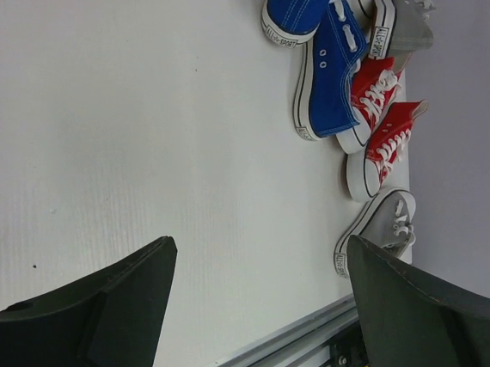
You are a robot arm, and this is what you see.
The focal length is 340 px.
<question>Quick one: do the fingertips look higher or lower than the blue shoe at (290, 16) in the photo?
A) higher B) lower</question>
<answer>B</answer>
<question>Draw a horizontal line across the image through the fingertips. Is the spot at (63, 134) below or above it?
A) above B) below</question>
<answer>A</answer>
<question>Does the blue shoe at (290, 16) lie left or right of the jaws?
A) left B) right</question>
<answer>B</answer>
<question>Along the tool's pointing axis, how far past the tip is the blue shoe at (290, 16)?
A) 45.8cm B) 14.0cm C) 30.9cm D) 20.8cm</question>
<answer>C</answer>
